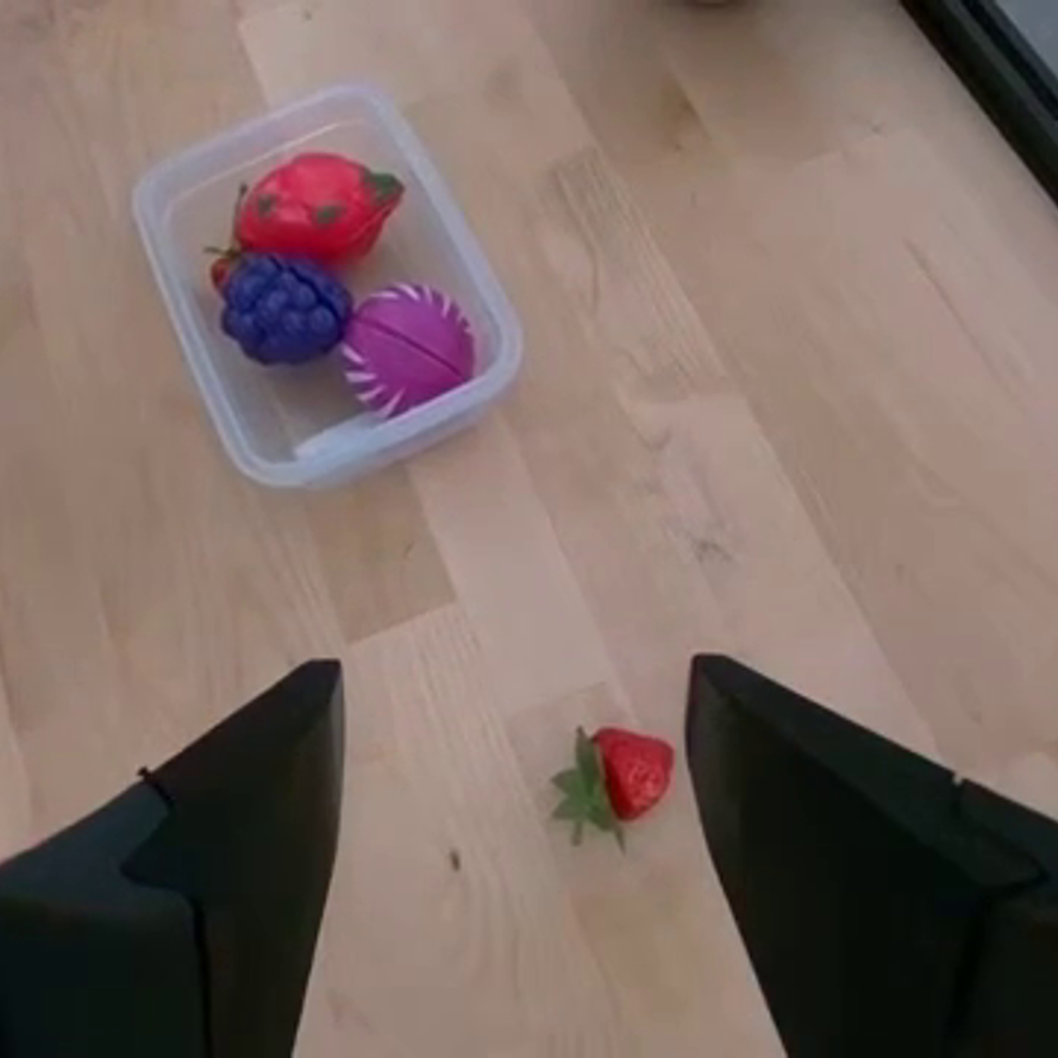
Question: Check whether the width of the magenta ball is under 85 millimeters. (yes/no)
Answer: yes

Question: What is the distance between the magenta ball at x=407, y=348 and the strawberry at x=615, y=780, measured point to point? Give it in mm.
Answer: 179 millimeters

